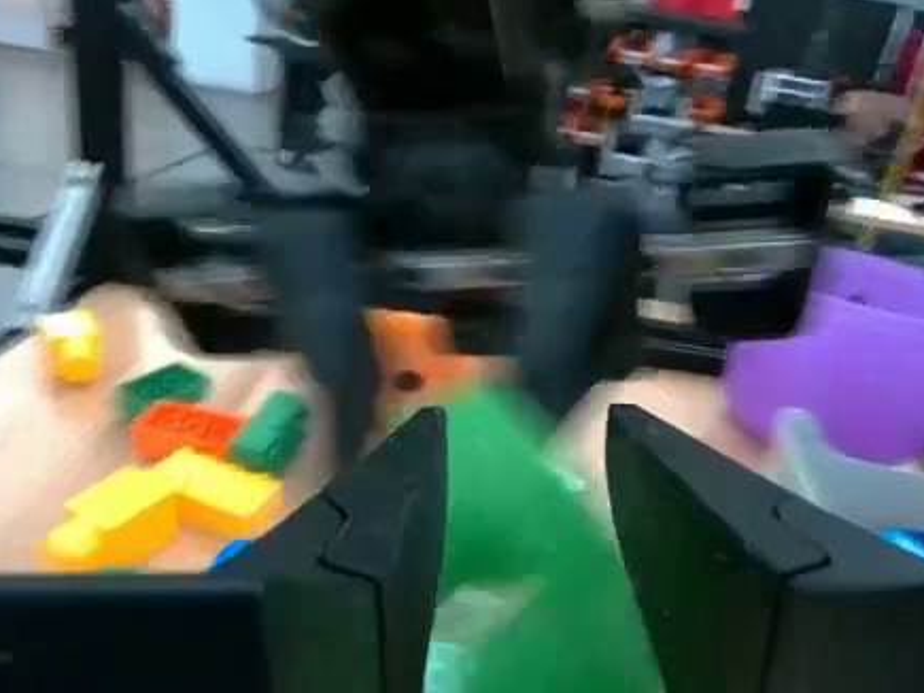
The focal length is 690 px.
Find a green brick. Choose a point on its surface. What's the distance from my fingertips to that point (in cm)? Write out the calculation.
Where the fingertips would meet: pixel (526, 429), depth ≈ 10.9 cm
Green brick: pixel (264, 449), depth ≈ 38.1 cm
Ahead = object depth - fingertip depth = 38.1 - 10.9 = 27.2 cm
Right of the fingertips ≈ -11.9 cm
Down from the fingertips ≈ 5.7 cm
Distance = √(ahead² + right² + down²) = √(27.2² + (-11.9)² + 5.7²) = 30.2 cm
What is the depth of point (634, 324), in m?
0.170
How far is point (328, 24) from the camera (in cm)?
16.6
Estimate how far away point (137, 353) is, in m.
0.514
